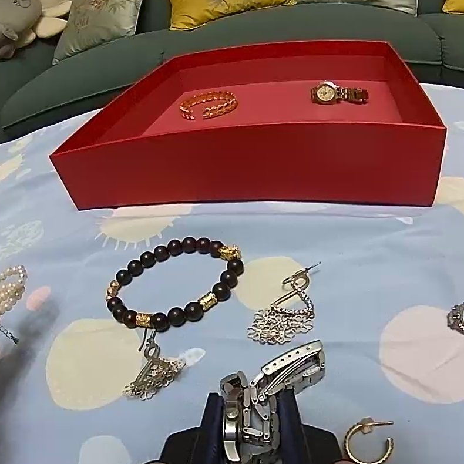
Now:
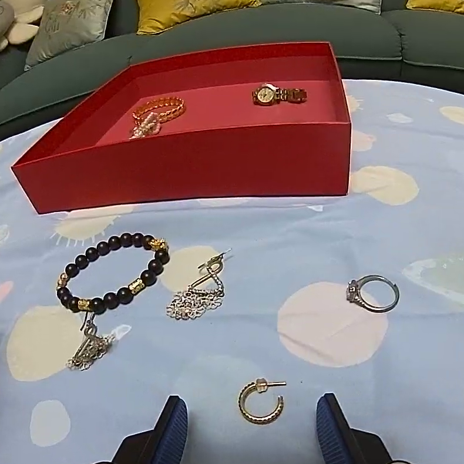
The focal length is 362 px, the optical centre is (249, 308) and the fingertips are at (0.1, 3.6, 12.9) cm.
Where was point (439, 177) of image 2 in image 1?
out of view
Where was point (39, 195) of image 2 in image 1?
[80, 189]
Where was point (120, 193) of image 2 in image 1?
[174, 190]
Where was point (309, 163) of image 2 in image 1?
[396, 168]
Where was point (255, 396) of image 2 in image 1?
[361, 438]
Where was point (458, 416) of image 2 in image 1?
out of view
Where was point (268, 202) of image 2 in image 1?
[348, 210]
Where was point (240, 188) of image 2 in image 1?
[315, 192]
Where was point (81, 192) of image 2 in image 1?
[129, 188]
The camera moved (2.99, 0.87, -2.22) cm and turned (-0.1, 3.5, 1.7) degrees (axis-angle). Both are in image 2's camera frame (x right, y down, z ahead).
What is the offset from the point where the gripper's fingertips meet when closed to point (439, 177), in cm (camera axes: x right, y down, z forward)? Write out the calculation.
In image 1: out of view, so can't triangulate
Depth ≈ 20.9 cm
Right of the camera ≈ 12.9 cm
Down from the camera ≈ -8.9 cm
Offset = (right, down, depth) - fingertips = (12.9, -8.9, 20.9) - (0.1, 3.6, 12.9) = (12.8, -12.5, 8.0) cm
If I closed now, would that point be between the fingertips? no
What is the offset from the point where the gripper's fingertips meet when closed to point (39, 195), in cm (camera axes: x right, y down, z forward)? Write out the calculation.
In image 1: (80, 189)
Lens distortion: too large to triangulate
Depth ≈ 23.4 cm
Right of the camera ≈ -16.1 cm
Down from the camera ≈ -8.6 cm
Offset = (right, down, depth) - fingertips = (-16.1, -8.6, 23.4) - (0.1, 3.6, 12.9) = (-16.2, -12.2, 10.5) cm
If I closed now, would that point be between the fingertips? no
